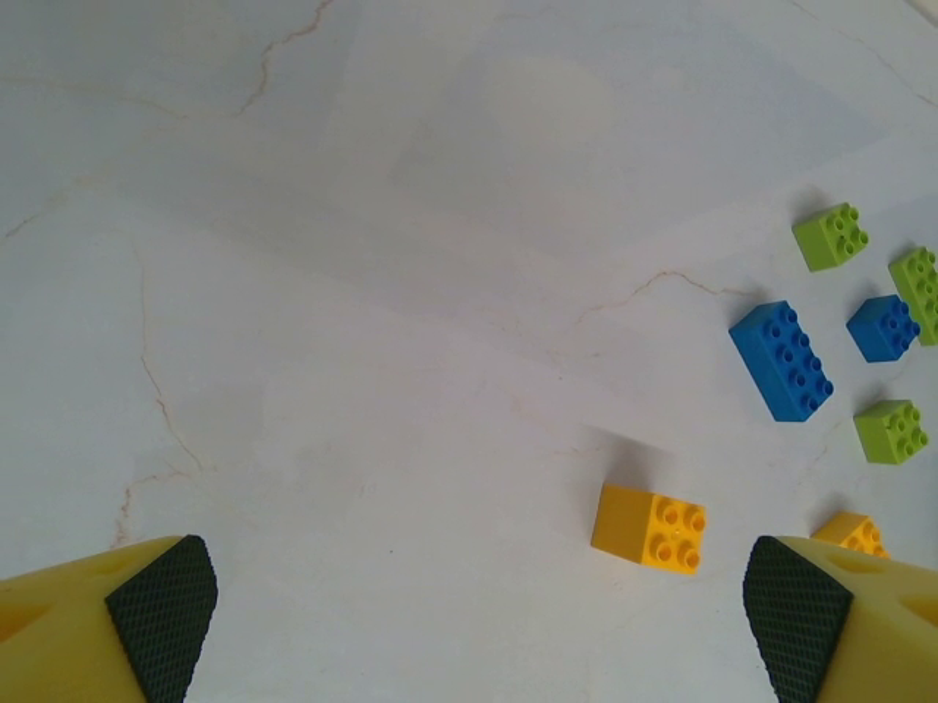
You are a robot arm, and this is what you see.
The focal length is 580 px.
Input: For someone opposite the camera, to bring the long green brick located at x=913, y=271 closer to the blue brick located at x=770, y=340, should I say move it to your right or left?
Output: Right.
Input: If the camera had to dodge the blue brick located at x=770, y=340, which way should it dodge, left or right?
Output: Left.
